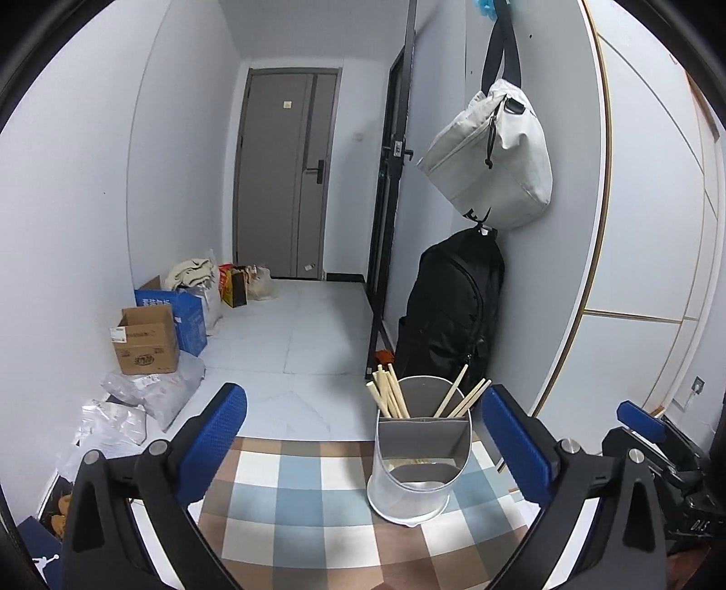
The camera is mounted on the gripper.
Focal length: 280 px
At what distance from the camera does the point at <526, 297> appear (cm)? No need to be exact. It's 47 centimetres away.
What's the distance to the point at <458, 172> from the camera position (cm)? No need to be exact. Depth: 39 centimetres.
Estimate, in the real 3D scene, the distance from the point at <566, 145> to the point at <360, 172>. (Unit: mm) The distance is about 2165 millimetres.
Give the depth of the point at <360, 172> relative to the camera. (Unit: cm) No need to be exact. Depth: 224 centimetres.
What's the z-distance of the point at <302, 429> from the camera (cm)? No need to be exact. The camera is 96 centimetres from the point at <302, 429>.
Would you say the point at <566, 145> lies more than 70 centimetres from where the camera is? no
